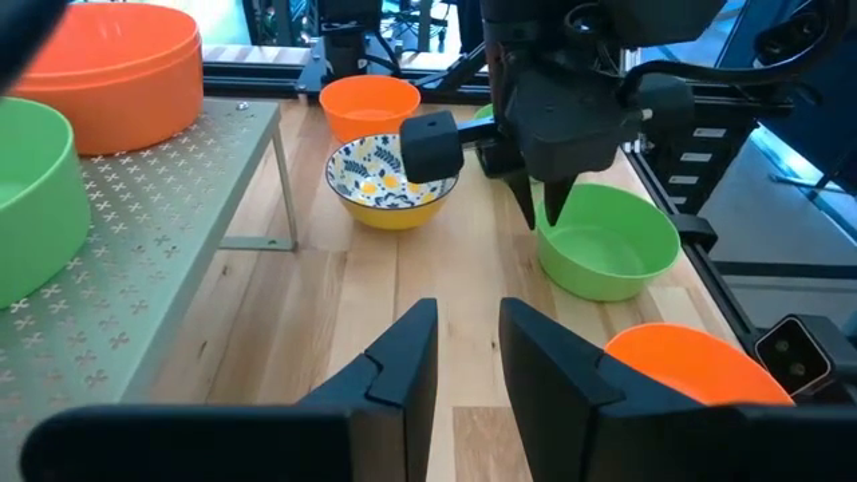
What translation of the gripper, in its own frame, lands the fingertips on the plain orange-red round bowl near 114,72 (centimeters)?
left by 17.7 centimeters, up by 6.4 centimeters, forward by 14.5 centimeters
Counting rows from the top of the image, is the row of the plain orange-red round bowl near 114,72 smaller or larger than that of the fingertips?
smaller
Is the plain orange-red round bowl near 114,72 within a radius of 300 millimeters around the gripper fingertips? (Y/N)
Y
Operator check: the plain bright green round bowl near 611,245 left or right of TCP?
right
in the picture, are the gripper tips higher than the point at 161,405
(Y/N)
Y
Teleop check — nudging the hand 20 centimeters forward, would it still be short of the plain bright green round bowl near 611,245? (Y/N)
Y
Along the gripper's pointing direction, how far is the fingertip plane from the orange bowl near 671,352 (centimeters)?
15.6 centimeters
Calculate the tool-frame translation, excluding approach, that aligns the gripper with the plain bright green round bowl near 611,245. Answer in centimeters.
right by 16.0 centimeters, down by 8.5 centimeters
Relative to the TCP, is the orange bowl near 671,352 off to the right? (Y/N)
Y
